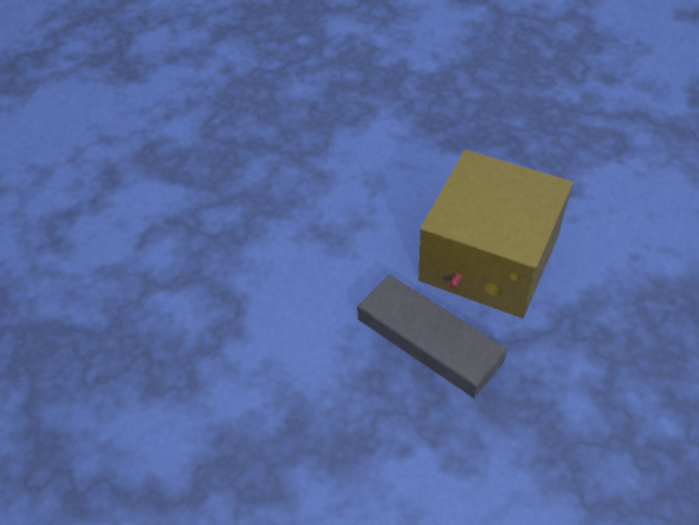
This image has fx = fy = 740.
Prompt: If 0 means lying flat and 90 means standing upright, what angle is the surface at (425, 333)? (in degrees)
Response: 0

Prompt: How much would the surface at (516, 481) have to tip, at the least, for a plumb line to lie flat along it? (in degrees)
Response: 90

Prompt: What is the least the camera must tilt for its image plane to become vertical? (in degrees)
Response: 52

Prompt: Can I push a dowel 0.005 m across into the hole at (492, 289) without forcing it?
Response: Yes.

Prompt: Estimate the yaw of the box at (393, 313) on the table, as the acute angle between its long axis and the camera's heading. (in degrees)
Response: 46

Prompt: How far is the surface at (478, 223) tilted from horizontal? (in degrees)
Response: 0

